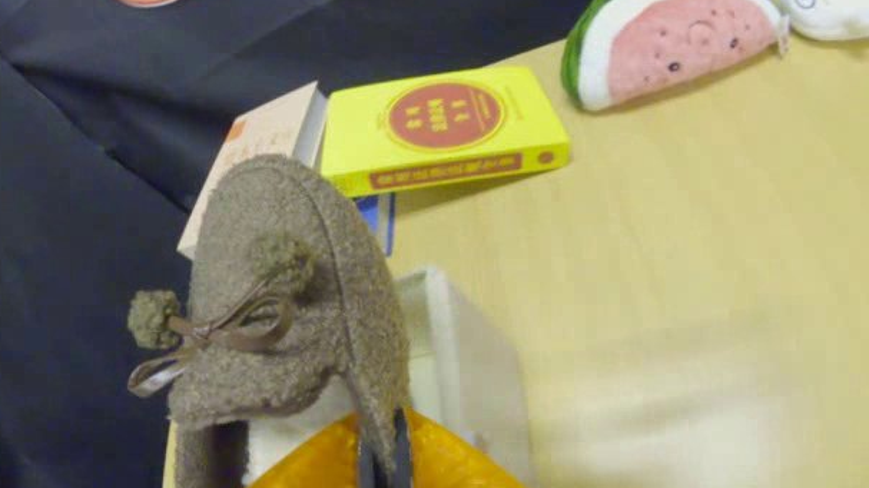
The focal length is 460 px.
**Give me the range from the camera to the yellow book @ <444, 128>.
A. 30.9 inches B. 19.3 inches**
B.

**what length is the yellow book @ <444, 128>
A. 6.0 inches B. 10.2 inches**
B.

